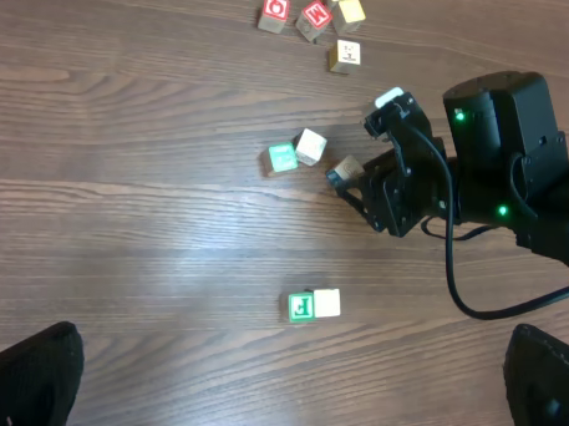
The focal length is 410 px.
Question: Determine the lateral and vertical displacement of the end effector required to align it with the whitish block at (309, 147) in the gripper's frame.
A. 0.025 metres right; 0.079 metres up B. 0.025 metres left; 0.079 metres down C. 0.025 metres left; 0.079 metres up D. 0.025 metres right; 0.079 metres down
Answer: D

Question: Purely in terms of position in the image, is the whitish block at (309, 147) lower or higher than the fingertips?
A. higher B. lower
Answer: A

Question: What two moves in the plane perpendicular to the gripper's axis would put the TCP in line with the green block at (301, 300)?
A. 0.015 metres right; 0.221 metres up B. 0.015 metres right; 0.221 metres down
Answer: B

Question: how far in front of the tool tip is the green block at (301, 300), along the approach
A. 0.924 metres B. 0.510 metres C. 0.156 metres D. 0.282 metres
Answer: D

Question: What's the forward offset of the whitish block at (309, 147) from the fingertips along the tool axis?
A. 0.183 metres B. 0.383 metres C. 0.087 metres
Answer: B

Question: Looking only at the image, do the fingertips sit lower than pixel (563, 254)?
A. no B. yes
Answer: B

